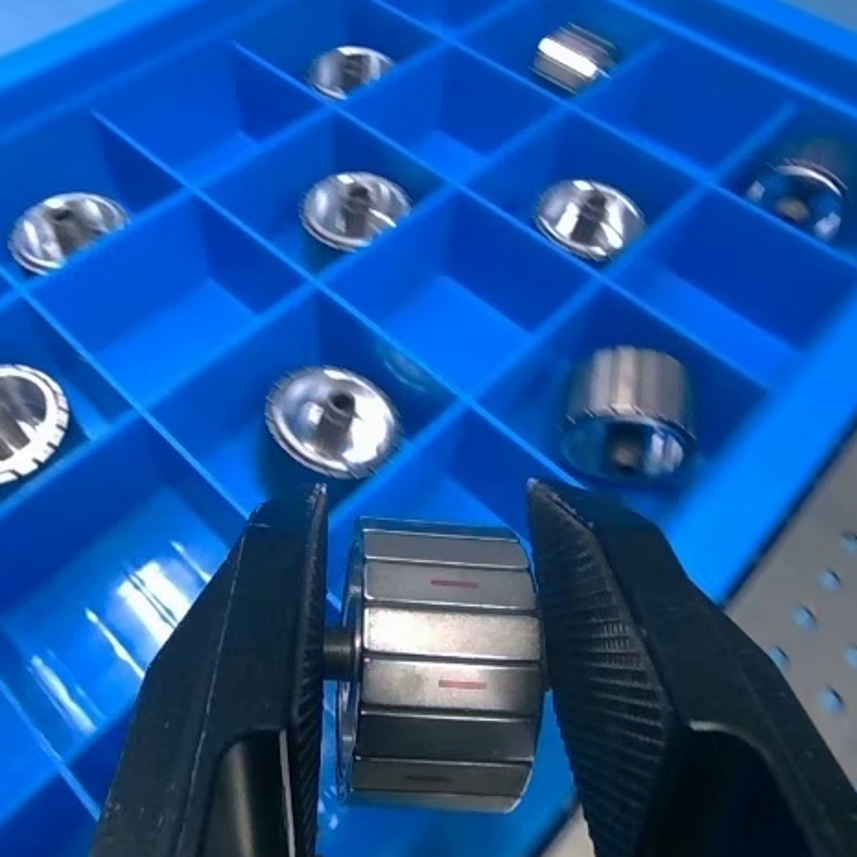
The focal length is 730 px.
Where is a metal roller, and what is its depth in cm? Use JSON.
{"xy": [434, 655], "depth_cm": 8.8}
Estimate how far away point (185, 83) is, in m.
0.24
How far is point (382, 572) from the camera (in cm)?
9.4
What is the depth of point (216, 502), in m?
0.18
